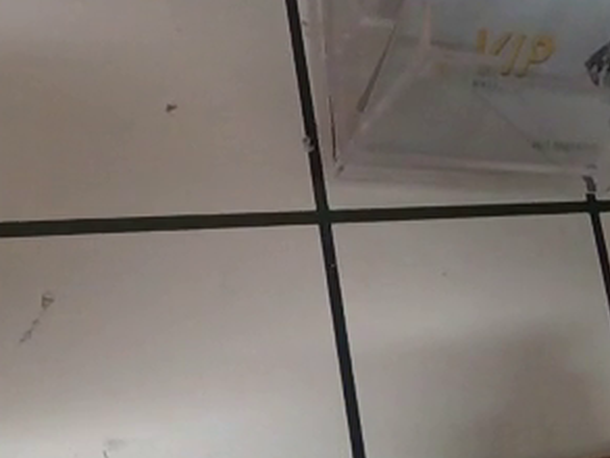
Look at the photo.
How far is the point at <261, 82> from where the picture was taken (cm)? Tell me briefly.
Close to 23.4 centimetres.
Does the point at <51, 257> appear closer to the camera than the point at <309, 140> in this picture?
yes
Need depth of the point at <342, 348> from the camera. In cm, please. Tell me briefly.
Depth: 22.8 centimetres.
